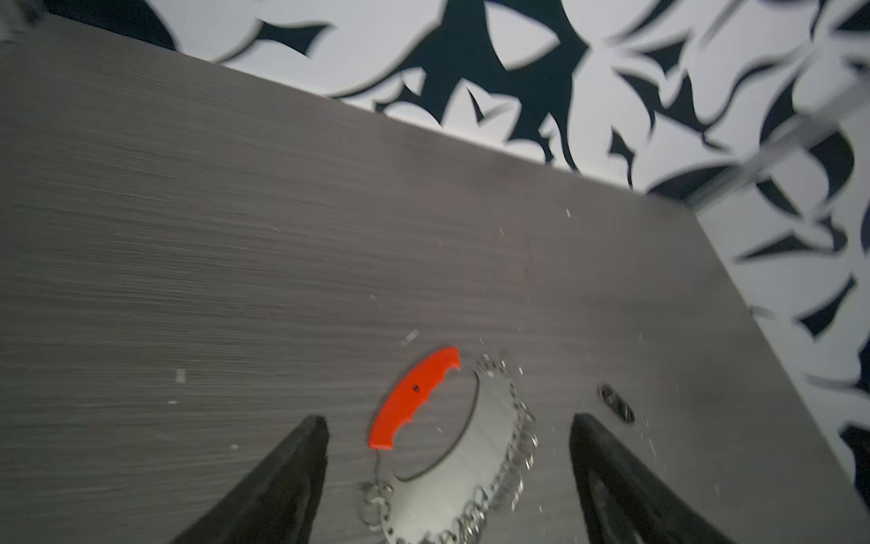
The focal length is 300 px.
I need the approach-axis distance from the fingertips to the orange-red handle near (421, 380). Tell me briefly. 6.2 inches ahead.
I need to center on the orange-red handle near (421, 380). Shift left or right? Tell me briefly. I'd say left.
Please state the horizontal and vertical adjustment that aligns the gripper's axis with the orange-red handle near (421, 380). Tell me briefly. Shift 0.8 inches to the left and 5.8 inches down.
